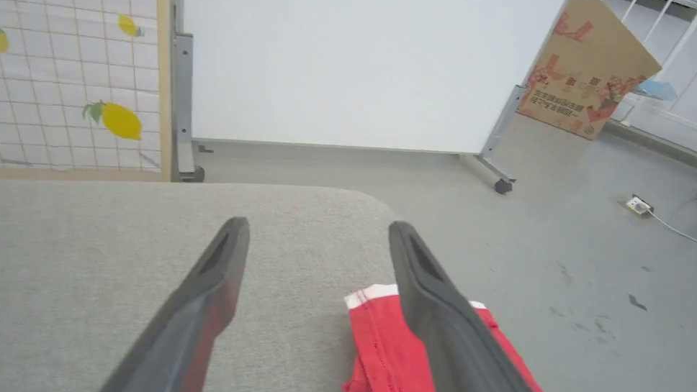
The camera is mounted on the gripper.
Give the pixel coordinates of a bunched garment. Don't guess: give "null" if it isn't shown.
=> (385, 370)
What's the z-distance of the surface at (227, 207) from the camera? Use a full sentence.
=> The distance between the lens and the surface at (227, 207) is 36.9 centimeters.
The surface at (567, 388) or the surface at (515, 189): which one is farther away from the camera? Use a full sentence.
=> In this photo, of the surface at (567, 388) and the surface at (515, 189), the more distant one is the surface at (515, 189).
